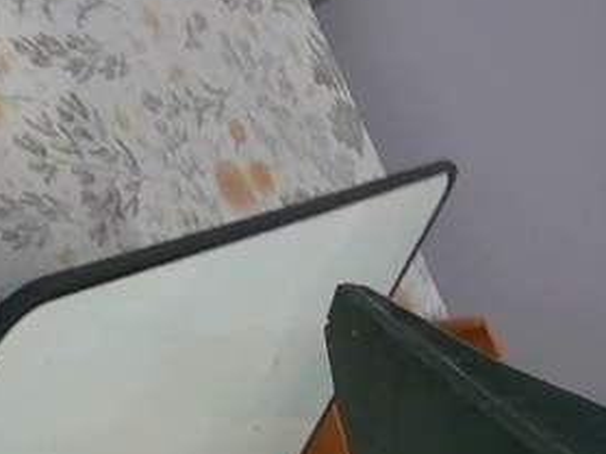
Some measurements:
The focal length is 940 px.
Which is more close to camera, the board at [153, 411] or the spot at pixel [211, 142]? Answer in a sentence.

From the camera's viewpoint, the closer of the board at [153, 411] and the spot at pixel [211, 142] is the board at [153, 411].

From the viewpoint of this shot, is the spot at pixel [9, 16] under 1000 mm away?

yes

What's the depth to the spot at pixel [198, 9]? Answer in a sentence.

The camera's distance to the spot at pixel [198, 9] comes out to 749 mm.

Which has the larger distance to the camera, the spot at pixel [163, 53] or the spot at pixel [457, 250]? Answer in a sentence.

Between the spot at pixel [163, 53] and the spot at pixel [457, 250], the more distant from the lens is the spot at pixel [457, 250].

For the spot at pixel [415, 40] and the spot at pixel [190, 64], whose distance to the camera is larger? Answer in a sentence.

Of the spot at pixel [415, 40] and the spot at pixel [190, 64], the more remote from the camera is the spot at pixel [415, 40].

Can you estimate how far the spot at pixel [163, 53] is from the board at [153, 411]? Answer in a sentence.

The straight-line distance between the board at [153, 411] and the spot at pixel [163, 53] is 407 mm.

Give me the direct distance from the spot at pixel [190, 64] to the spot at pixel [415, 40]. Answer in a sentence.

A string stretched from the spot at pixel [190, 64] to the spot at pixel [415, 40] would measure 311 mm.

